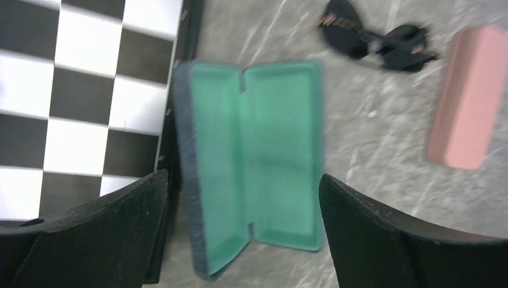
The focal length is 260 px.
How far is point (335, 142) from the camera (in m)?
0.274
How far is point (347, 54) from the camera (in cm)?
25.7
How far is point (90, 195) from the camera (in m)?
0.186
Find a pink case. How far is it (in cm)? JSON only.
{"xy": [473, 84], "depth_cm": 28.8}
